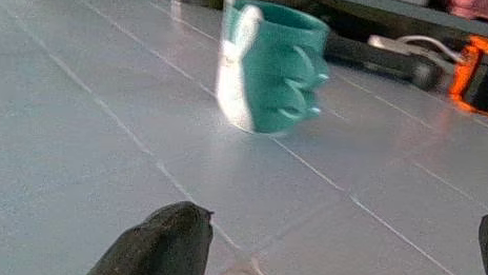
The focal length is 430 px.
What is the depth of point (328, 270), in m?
0.249
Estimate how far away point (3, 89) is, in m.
0.331
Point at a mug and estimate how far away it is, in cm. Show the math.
Pixel: (267, 65)
Endpoints: (217, 59), (327, 71)
Size in the image = sqrt((327 - 217)^2 + (71 - 59)^2) = 111 px
Actual size ≈ 9.2 cm
Distance = focal length * actual size / size in the image = 430 * 9.2 / 111 = 35.6 cm
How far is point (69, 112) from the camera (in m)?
0.325
